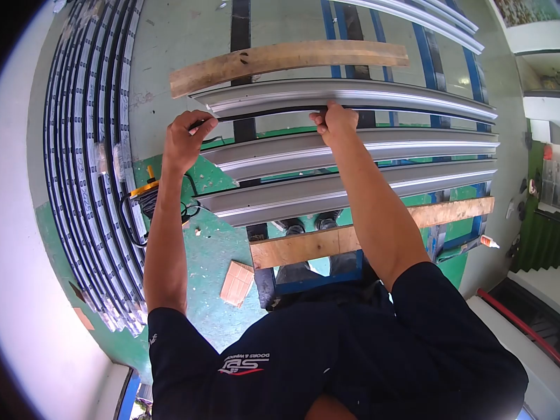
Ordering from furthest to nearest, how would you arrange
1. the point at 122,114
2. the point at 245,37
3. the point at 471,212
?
1. the point at 122,114
2. the point at 471,212
3. the point at 245,37

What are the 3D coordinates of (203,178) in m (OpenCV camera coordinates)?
(-0.474, -0.191, 1.271)

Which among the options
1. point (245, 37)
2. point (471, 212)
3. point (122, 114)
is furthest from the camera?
point (122, 114)

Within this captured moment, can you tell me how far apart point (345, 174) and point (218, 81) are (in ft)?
1.154

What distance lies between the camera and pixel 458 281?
1822 mm

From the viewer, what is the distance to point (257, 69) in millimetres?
410

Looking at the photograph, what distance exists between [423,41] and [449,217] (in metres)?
0.613

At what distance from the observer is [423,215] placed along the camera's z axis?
53.3 cm

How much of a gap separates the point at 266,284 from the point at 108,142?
1.360 m

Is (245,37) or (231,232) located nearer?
(245,37)

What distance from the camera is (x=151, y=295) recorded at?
11.48 inches

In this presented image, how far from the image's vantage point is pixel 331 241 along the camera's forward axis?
53.1cm

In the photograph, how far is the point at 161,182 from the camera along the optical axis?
0.347 metres

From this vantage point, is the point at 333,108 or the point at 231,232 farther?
the point at 231,232

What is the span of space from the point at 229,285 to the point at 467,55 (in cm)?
188.9

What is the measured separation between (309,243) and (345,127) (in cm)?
29.4

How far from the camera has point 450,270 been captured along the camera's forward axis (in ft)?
5.727

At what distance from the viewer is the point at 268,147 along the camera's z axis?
0.453m

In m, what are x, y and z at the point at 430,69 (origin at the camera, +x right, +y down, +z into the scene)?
(0.460, -0.451, 0.446)

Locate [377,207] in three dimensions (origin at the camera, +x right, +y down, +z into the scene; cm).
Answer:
(14.3, -0.3, 29.7)

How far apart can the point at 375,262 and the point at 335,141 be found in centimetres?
22.0

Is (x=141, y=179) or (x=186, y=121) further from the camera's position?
(x=141, y=179)

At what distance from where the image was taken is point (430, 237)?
619 mm
